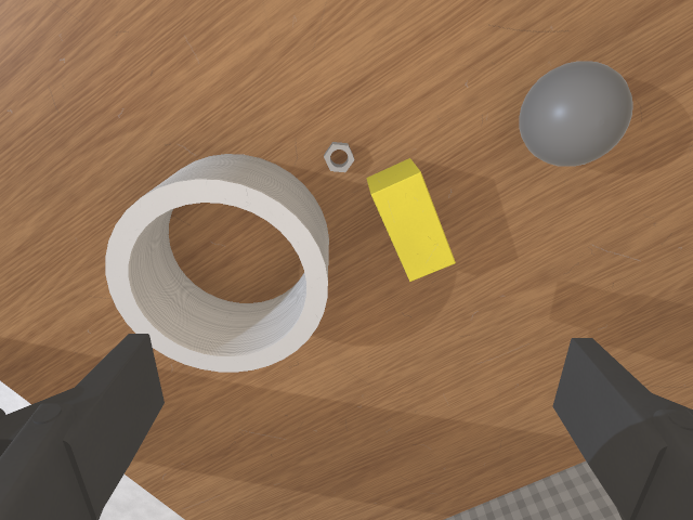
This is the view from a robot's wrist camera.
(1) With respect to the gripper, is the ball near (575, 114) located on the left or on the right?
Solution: right
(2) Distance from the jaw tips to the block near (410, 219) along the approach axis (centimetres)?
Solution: about 9.1 cm
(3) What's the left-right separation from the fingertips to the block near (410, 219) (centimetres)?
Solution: right by 2.5 cm
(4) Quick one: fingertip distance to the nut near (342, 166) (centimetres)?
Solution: about 11.8 cm
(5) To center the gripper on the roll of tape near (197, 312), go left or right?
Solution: left
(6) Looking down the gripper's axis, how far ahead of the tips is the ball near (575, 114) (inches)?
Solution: about 3.2 in
